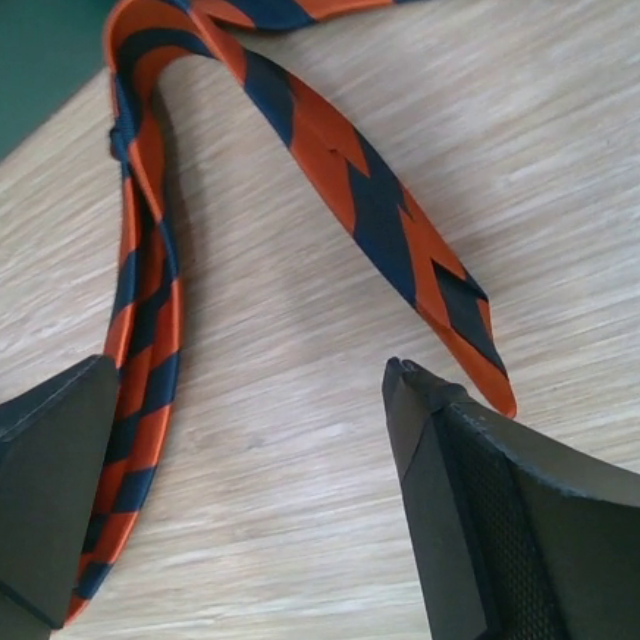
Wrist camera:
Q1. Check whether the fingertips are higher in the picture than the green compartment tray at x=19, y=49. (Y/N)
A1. N

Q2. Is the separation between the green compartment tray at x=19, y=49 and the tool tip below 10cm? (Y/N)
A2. N

